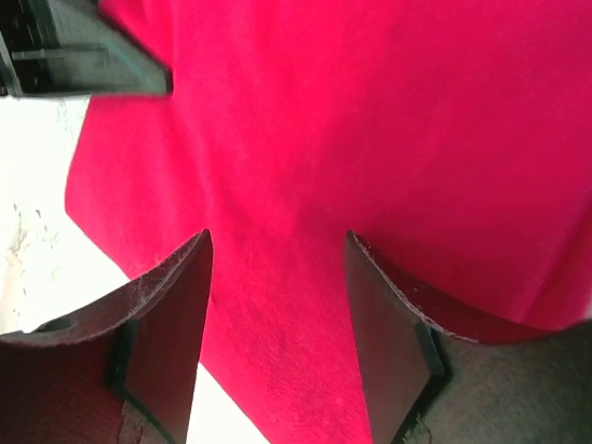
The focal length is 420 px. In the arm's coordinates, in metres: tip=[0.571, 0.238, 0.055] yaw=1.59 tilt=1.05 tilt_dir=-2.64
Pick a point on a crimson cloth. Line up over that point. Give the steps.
Crimson cloth: at (415, 88)
Spot straight below the gripper: (321, 237)
Offset right in the picture ≈ 0.040 m
Offset up in the picture ≈ 0.054 m
Picture right, in the arm's axes = (cos(yaw), sin(yaw)) = (cos(1.59), sin(1.59)) = (-0.019, 1.000)
Picture up, in the arm's axes = (-sin(yaw), cos(yaw)) = (-1.000, -0.019)
Move = offset right * picture right + offset up * picture up = 0.040 * (-0.019, 1.000) + 0.054 * (-1.000, -0.019) = (-0.055, 0.039) m
Goal = tip + move = (0.571, 0.238) + (-0.055, 0.039) = (0.516, 0.277) m
Distance to move = sqrt((-0.055)^2 + 0.039^2) = 0.067 m
Lined up before the move (within 0.02 m)? 0.067 >= 0.02, so no
